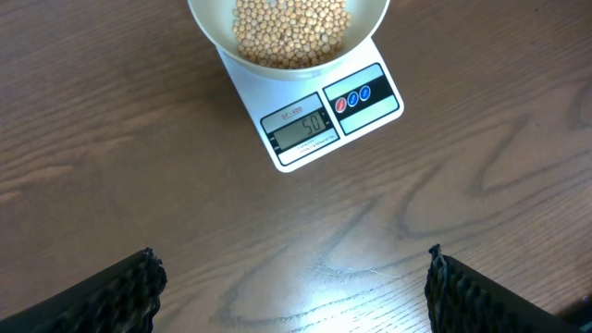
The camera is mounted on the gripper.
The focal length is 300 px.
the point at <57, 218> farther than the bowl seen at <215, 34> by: 0.06 m
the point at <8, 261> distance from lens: 0.31 m
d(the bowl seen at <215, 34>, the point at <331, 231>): 0.22 m
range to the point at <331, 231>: 0.32 m
